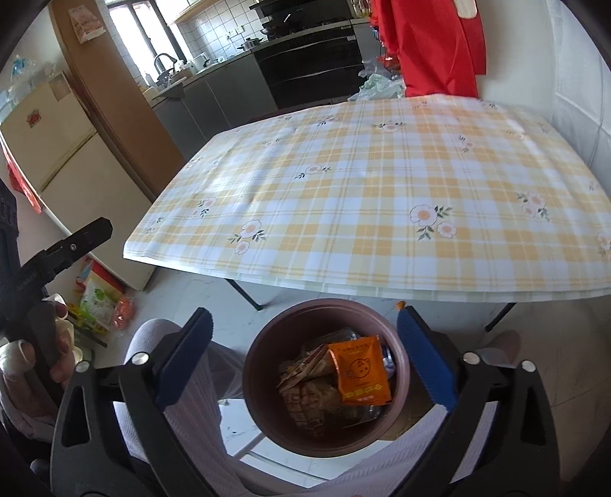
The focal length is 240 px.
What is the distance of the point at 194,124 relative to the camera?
147.3 centimetres

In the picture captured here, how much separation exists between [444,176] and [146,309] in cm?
141.4

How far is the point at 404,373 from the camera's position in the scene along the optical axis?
0.900 ft

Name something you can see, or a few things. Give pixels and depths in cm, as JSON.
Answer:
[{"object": "orange snack wrapper", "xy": [359, 371], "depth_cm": 32.0}, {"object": "round brown bin", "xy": [263, 356], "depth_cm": 37.6}]

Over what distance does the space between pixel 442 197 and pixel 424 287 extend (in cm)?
15.0

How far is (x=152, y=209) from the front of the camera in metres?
0.60

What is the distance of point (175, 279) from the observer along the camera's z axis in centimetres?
112.3

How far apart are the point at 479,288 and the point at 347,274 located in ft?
0.53

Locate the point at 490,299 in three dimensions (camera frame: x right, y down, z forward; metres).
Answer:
(0.208, 0.062, 0.200)

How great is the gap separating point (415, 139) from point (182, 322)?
1.11 meters

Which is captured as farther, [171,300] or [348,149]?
[171,300]

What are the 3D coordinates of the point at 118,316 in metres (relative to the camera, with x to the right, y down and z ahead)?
(-1.108, 0.420, 1.008)

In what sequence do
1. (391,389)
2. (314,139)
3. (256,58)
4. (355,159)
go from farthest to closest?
(256,58), (314,139), (355,159), (391,389)

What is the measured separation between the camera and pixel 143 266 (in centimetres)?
116.4

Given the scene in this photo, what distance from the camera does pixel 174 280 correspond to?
1.13 metres

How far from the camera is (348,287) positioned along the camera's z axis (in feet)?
0.88

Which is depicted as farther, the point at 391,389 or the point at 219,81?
the point at 219,81

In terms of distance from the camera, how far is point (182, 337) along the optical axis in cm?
8.2
